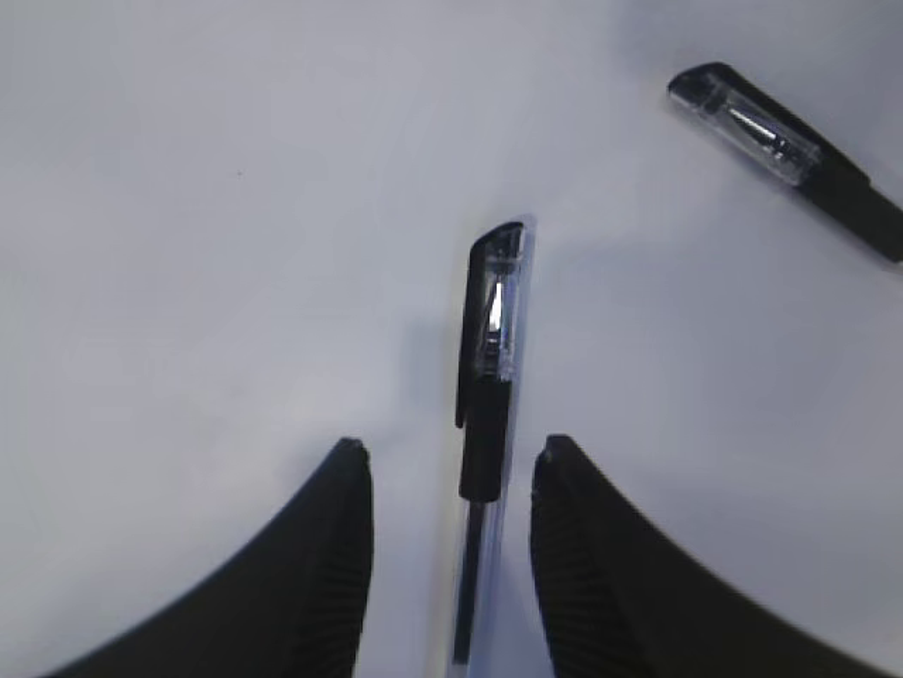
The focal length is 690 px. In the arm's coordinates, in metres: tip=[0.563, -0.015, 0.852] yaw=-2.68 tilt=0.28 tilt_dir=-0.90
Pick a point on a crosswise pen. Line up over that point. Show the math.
Crosswise pen: at (488, 382)
Going straight down, the gripper lands at: (455, 385)
Offset right in the image: about 0.008 m
Offset up in the image: about 0.001 m
Image right, in the arm's axes = (cos(yaw), sin(yaw)) = (cos(-2.68), sin(-2.68)) = (-0.895, -0.445)
Image up, in the arm's axes = (-sin(yaw), cos(yaw)) = (0.445, -0.895)
Move = offset right * image right + offset up * image up = 0.008 * (-0.895, -0.445) + 0.001 * (0.445, -0.895) = (-0.007, -0.004) m
New position = tip + move = (0.563, -0.015) + (-0.007, -0.004) = (0.556, -0.019) m
Length of the move = sqrt((-0.007)^2 + (-0.004)^2) = 0.008 m
Lined up before the move (within 0.02 m)? 0.008 < 0.02, so yes
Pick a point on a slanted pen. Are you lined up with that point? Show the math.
Slanted pen: at (790, 143)
Going straight down, the gripper lands at: (455, 385)
Offset right in the image: about 0.078 m
Offset up in the image: about 0.058 m
Image right, in the arm's axes = (cos(yaw), sin(yaw)) = (cos(-2.68), sin(-2.68)) = (-0.895, -0.445)
Image up, in the arm's axes = (-sin(yaw), cos(yaw)) = (0.445, -0.895)
Move = offset right * image right + offset up * image up = 0.078 * (-0.895, -0.445) + 0.058 * (0.445, -0.895) = (-0.044, -0.087) m
New position = tip + move = (0.563, -0.015) + (-0.044, -0.087) = (0.519, -0.102) m
Length of the move = sqrt((-0.044)^2 + (-0.087)^2) = 0.097 m
Lined up (within 0.02 m)? 0.097 >= 0.02, so no
